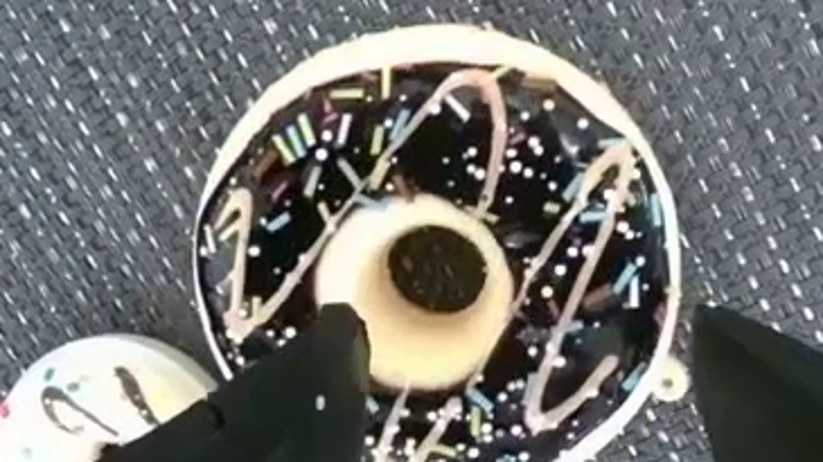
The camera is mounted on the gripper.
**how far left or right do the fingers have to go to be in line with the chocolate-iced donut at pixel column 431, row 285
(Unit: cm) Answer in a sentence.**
To line the gripper up with the chocolate-iced donut at pixel column 431, row 285, it needs to move 1.5 centimetres to the left.

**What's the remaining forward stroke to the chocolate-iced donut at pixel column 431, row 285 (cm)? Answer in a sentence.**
The fingertips would come level with the chocolate-iced donut at pixel column 431, row 285 after a forward move of 1.1 centimetres.

